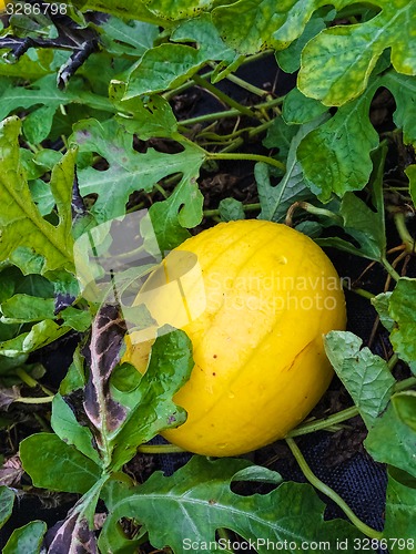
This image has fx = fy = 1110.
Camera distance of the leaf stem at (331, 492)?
95.9 cm

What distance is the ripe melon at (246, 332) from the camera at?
91.6 cm

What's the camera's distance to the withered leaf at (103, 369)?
93.0 cm

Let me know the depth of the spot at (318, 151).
94.2 cm

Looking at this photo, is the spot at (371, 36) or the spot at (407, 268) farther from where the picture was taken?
the spot at (407, 268)

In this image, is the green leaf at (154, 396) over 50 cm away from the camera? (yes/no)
yes

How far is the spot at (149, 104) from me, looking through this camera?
98.2 cm

